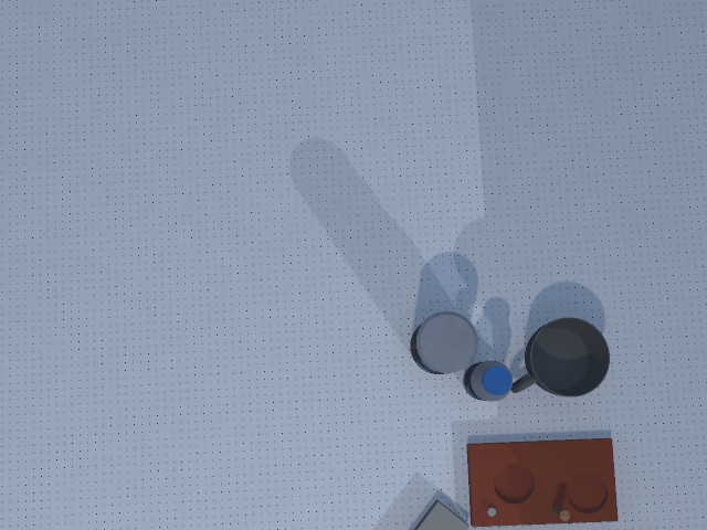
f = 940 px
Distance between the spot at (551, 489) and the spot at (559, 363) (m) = 0.145
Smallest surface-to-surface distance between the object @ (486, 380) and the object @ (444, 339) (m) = 0.011
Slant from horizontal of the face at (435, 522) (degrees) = 0
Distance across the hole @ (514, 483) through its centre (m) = 0.046
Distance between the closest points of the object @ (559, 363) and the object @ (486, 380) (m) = 0.007
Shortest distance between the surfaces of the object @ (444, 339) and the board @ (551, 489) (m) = 0.085
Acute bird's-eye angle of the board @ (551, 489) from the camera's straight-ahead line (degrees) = 90
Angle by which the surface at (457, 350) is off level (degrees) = 0
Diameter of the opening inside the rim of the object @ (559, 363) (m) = 0.085
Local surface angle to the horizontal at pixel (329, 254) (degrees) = 0
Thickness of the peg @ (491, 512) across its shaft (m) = 0.009
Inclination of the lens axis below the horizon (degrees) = 83
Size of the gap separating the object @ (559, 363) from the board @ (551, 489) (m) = 0.054
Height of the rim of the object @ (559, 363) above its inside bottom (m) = 0.067
